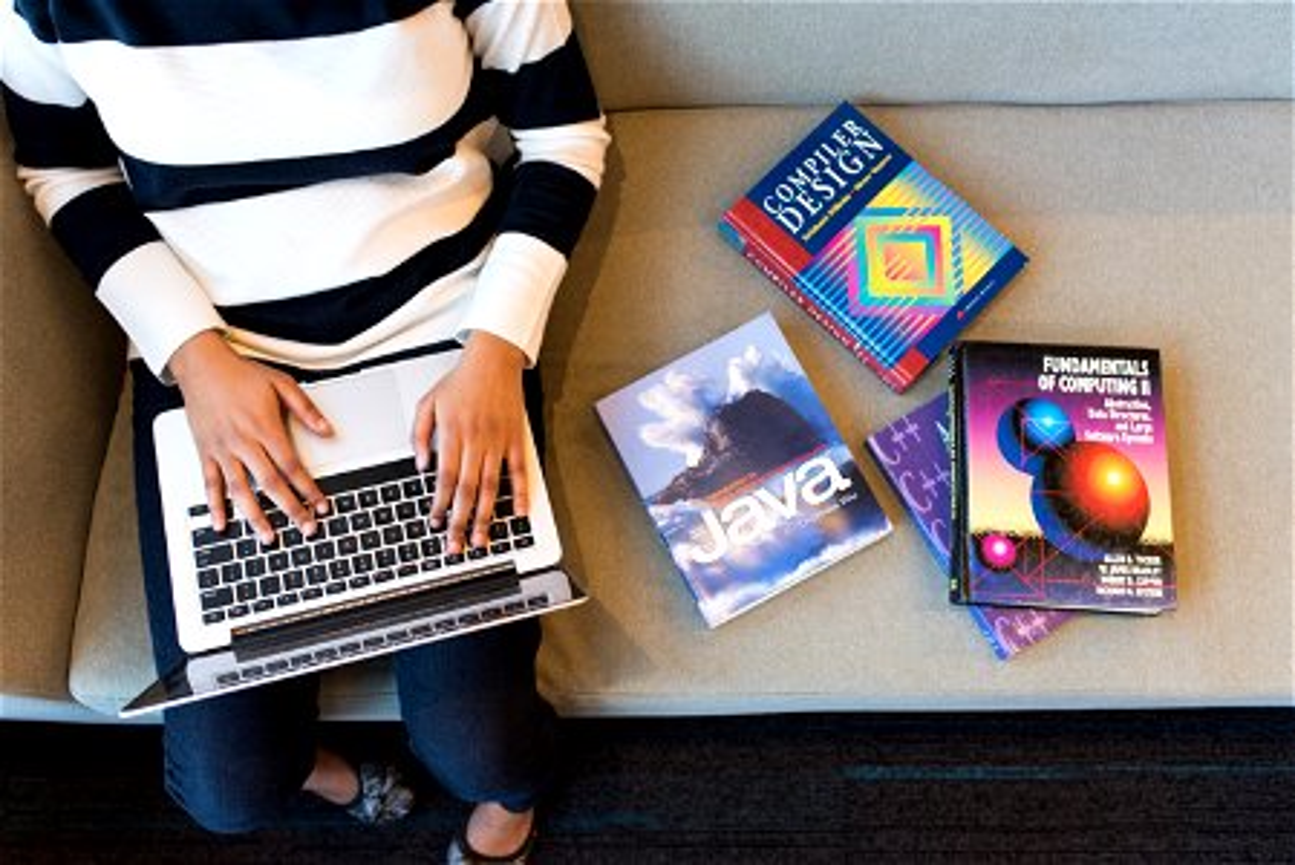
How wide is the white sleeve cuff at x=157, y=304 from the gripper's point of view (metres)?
about 0.089 metres
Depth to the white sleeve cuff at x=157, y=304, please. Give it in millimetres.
about 1462 millimetres
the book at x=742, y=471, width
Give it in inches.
about 7.2 inches
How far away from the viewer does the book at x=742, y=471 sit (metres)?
about 1.565 metres
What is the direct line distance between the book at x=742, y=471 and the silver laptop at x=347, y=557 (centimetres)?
about 36.5 centimetres
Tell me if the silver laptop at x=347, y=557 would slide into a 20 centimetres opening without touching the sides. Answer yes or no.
no
